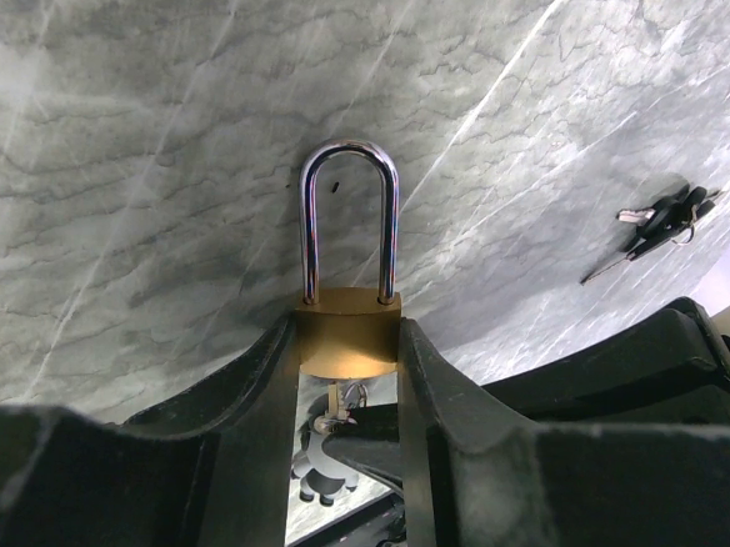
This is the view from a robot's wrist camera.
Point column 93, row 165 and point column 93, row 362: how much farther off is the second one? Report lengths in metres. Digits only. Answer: 0.029
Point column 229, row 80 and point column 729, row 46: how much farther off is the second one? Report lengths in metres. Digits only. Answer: 0.105
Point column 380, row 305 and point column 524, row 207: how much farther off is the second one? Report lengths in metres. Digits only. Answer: 0.051
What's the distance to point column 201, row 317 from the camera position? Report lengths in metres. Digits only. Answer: 0.130
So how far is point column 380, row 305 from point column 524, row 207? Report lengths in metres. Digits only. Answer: 0.084
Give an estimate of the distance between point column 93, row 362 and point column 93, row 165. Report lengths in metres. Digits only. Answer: 0.053
